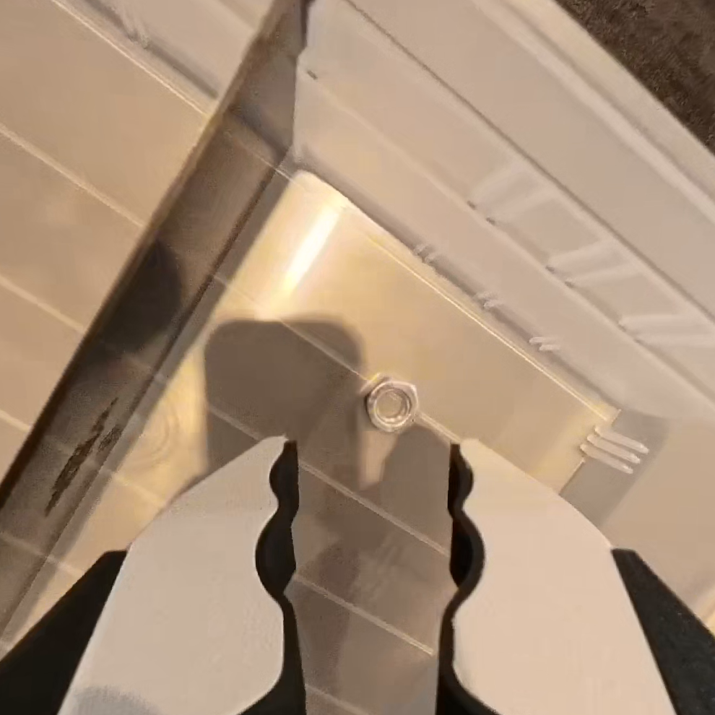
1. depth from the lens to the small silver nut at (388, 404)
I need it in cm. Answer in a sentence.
The z-distance from the camera to the small silver nut at (388, 404) is 18.6 cm.
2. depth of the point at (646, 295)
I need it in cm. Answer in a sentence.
The z-distance from the camera to the point at (646, 295) is 12.1 cm.
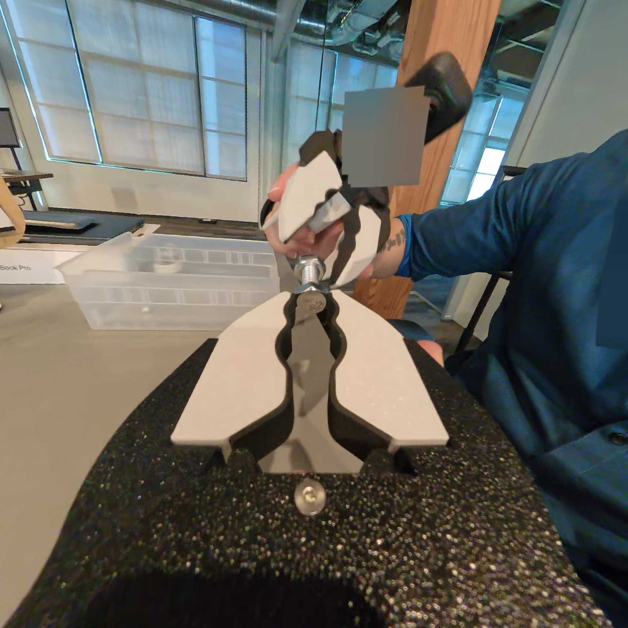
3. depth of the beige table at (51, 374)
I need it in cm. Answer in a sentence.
The z-distance from the camera to the beige table at (51, 374) is 31.5 cm.
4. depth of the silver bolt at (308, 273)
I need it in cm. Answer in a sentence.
The z-distance from the camera to the silver bolt at (308, 273) is 14.7 cm.
